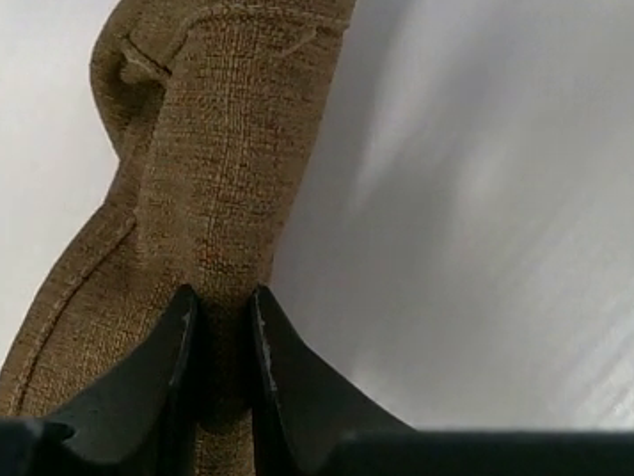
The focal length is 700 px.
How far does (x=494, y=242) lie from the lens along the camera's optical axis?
173 mm

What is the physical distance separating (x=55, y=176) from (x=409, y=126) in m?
0.108

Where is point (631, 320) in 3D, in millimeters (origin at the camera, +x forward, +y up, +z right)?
(168, -19, 71)

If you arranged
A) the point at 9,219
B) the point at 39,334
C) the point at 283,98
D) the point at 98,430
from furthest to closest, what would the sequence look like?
the point at 9,219
the point at 39,334
the point at 283,98
the point at 98,430

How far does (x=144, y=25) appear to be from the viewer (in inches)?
5.69

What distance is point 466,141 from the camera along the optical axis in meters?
0.172

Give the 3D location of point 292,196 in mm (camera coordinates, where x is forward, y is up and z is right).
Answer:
(139, 8, -5)

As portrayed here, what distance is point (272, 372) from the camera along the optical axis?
0.314 ft

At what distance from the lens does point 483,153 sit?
0.172 meters

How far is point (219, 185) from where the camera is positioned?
0.426ft

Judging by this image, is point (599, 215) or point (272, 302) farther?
point (599, 215)

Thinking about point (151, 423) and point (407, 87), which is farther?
point (407, 87)

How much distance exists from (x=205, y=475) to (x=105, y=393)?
0.212 feet

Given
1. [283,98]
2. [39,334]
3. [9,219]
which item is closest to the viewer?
[283,98]

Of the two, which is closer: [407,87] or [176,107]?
[176,107]

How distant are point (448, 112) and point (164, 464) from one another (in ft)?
0.413

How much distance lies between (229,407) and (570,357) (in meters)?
0.084

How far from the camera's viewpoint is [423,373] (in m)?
0.182

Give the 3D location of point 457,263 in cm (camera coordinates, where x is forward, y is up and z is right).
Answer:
(17.7, -0.6, 3.4)

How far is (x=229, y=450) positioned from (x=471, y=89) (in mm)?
100

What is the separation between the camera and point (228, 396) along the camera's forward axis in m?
0.138

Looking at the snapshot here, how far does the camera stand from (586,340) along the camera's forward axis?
17.1 cm
